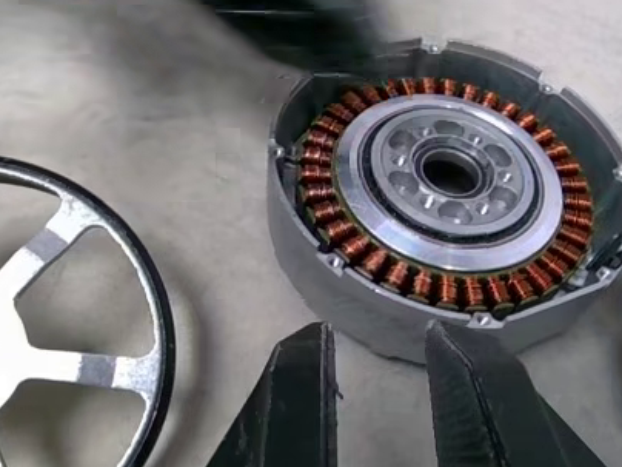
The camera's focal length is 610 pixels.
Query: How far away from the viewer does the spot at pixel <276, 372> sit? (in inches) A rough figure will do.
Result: Estimated at 3 in.
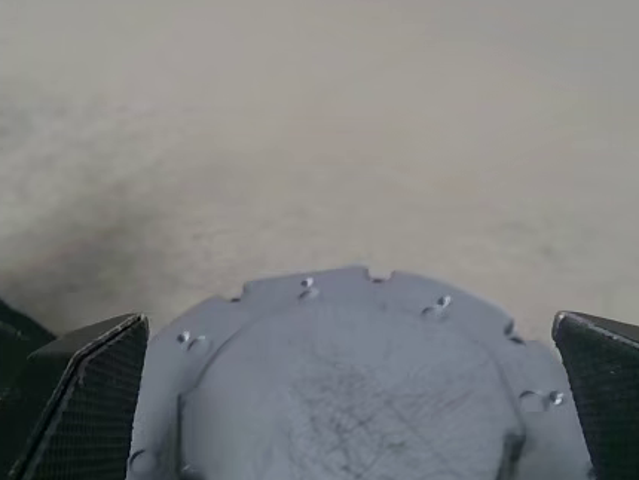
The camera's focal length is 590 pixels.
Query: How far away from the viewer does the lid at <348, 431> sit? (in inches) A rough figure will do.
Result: Estimated at 4 in.
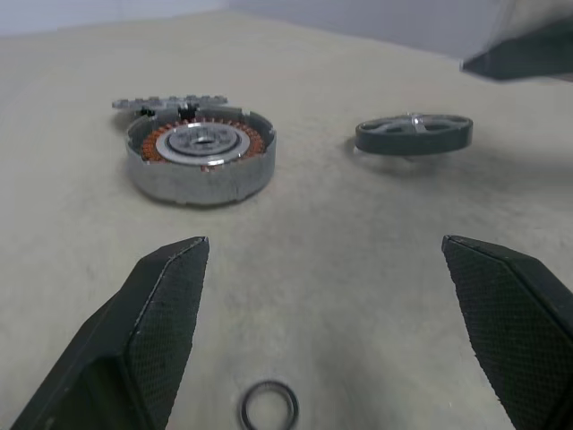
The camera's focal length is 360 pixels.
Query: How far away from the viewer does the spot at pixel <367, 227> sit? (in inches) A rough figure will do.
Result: Estimated at 8 in.
